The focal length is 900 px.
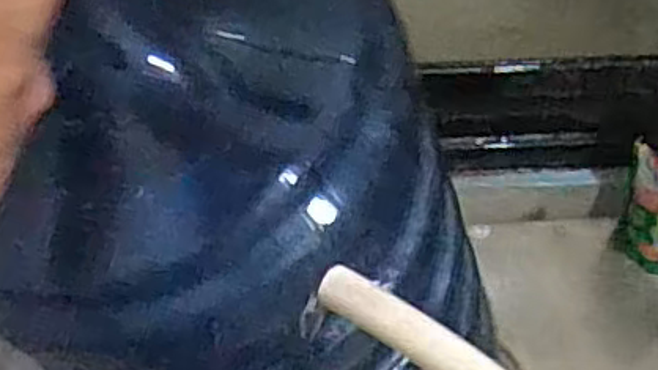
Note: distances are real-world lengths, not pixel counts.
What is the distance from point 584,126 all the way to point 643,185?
0.13 m

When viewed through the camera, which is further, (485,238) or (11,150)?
(485,238)

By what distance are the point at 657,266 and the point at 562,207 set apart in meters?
0.16

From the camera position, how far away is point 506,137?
3.069ft

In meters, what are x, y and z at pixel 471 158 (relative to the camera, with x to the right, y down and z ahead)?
(0.148, -0.028, 0.938)

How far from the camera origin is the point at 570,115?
0.94 m

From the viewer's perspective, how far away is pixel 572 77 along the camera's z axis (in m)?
0.92

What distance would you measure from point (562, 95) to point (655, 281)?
21.2 centimetres

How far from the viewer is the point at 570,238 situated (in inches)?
34.16

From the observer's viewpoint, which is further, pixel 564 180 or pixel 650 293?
pixel 564 180

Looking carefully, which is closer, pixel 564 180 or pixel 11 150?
pixel 11 150

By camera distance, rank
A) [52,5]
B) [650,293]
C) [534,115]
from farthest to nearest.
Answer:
[534,115]
[650,293]
[52,5]

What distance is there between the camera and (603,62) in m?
0.91

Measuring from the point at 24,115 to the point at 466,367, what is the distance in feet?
0.66

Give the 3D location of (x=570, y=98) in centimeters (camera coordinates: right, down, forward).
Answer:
(24.9, -8.9, 92.7)

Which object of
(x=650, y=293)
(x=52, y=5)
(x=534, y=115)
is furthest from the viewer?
(x=534, y=115)

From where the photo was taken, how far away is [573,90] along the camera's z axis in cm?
92.3

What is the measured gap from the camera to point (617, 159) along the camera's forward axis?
3.128ft

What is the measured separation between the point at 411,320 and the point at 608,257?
1.874 feet

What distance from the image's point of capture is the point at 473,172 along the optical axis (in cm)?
94.8

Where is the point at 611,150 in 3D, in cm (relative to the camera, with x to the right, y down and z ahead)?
(29.9, -3.7, 95.2)

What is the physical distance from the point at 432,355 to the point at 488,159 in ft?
2.05

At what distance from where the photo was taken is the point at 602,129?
3.096 ft
